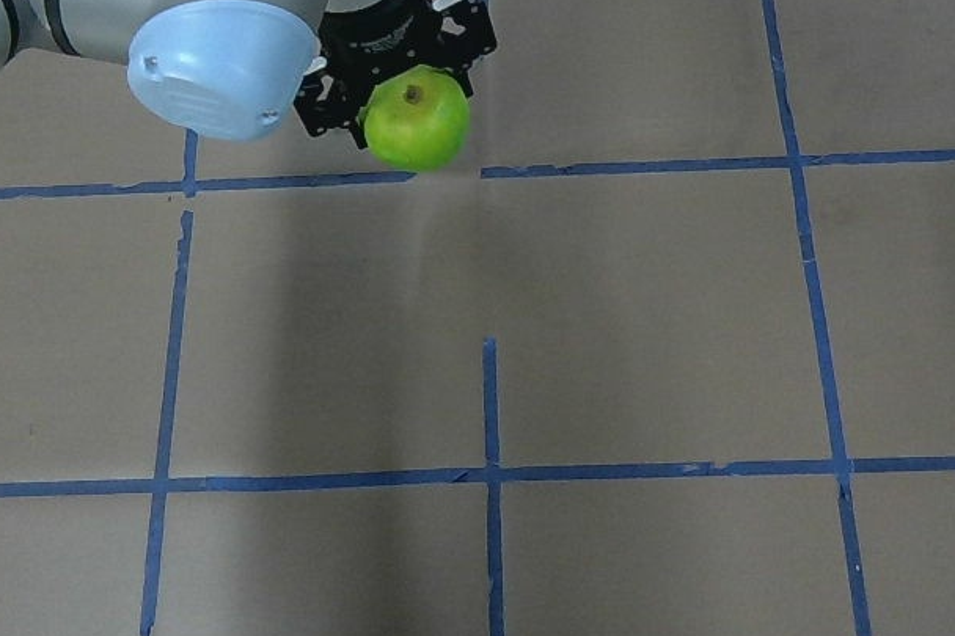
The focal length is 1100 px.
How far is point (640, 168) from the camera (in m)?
0.88
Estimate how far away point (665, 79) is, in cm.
90.9
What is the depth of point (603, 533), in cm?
76.5
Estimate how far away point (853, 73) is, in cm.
90.3
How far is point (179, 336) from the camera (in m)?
0.84
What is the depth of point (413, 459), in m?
0.80
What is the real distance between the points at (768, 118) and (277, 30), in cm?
52.4
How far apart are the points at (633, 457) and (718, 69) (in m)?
0.33
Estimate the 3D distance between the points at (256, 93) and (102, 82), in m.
0.51
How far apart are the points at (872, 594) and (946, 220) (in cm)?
28.7
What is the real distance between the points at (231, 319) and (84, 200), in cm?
16.9
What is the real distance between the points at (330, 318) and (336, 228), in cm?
7.5
